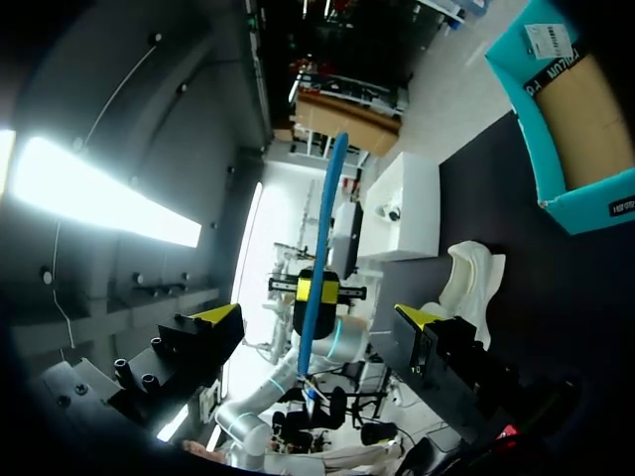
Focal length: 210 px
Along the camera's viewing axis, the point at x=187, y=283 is 3.61 m out.
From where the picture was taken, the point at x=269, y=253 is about 4.83 m away.
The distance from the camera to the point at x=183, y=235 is 1.99 m.
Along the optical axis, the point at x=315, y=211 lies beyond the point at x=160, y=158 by 2.54 m.
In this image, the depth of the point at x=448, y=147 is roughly 1.59 m.
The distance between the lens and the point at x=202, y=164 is 3.43 m.
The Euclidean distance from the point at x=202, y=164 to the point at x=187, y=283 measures 2.39 m.
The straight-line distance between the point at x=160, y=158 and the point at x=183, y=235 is 1.30 m.
